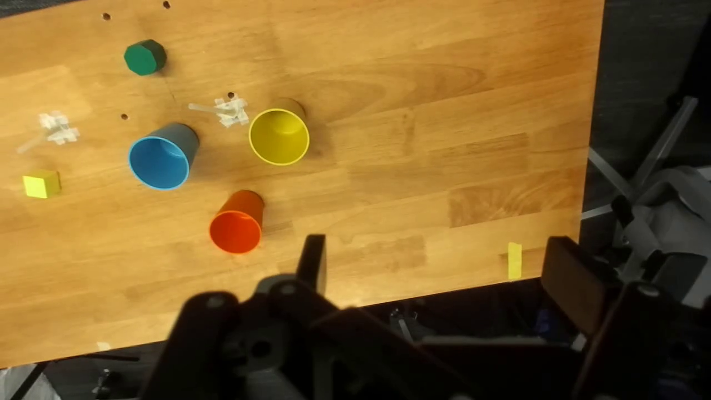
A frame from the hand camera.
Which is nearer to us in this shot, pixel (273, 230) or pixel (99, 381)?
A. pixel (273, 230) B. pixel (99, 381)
A
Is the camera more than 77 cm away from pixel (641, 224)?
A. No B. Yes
B
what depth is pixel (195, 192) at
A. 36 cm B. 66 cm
B
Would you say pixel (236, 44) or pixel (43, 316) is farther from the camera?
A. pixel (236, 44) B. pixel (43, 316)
B
